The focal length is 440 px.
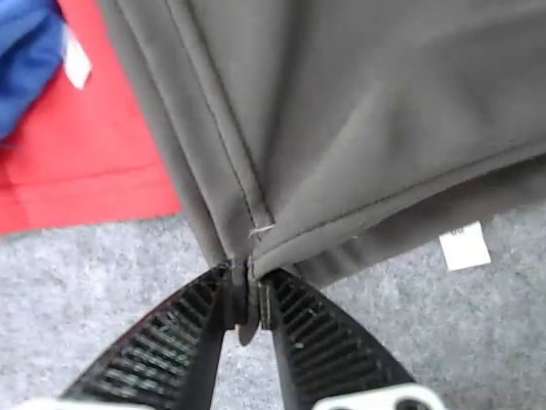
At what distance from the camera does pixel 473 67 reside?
0.483 ft

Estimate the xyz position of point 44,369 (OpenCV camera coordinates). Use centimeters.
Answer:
(-10.0, 7.2, 19.5)

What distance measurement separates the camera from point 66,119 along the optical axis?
0.575 ft

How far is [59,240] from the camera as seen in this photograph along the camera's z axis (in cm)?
18.6

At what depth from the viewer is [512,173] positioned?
15.4cm

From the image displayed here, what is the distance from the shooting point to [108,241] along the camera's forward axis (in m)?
0.18

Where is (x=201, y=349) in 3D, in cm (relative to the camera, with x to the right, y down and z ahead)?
(-1.6, 3.2, 9.9)

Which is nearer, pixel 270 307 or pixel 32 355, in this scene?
pixel 270 307

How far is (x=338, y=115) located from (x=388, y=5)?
0.04 meters

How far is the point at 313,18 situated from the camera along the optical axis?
15.2 cm

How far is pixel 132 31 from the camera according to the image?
0.502ft

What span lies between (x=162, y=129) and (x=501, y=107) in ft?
0.38

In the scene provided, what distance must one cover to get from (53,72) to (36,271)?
0.269ft

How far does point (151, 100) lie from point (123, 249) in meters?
0.06

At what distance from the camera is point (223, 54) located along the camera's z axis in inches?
6.09

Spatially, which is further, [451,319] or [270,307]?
[451,319]

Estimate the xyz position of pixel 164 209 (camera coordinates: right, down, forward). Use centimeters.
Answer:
(-4.3, 0.2, 17.5)

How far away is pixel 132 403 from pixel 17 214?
0.14 meters

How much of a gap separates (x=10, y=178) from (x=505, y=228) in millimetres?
197

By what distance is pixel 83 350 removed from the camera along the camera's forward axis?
19.2 centimetres
